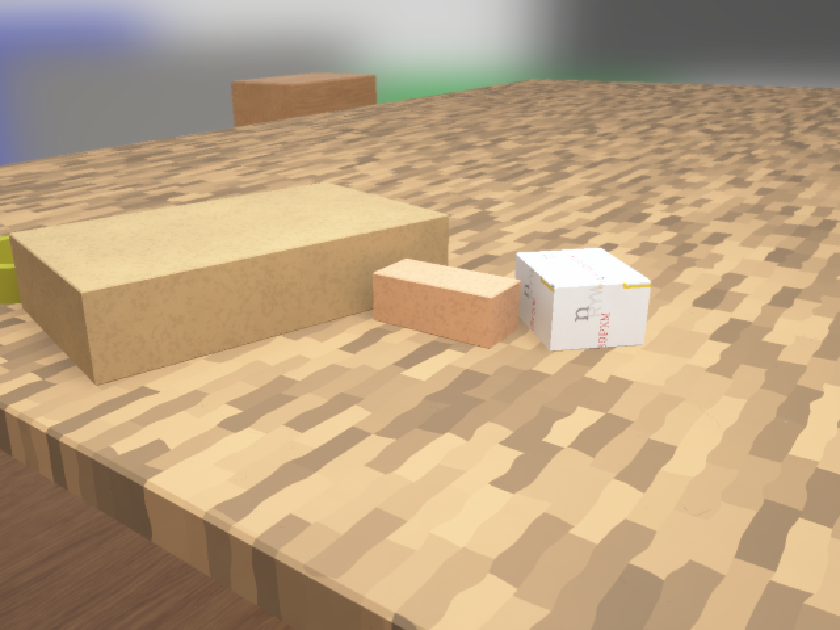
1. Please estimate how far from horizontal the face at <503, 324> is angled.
90 degrees
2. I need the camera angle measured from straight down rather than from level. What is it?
69 degrees
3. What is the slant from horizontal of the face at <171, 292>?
90 degrees
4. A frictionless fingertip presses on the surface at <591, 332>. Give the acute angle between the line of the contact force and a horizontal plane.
0 degrees
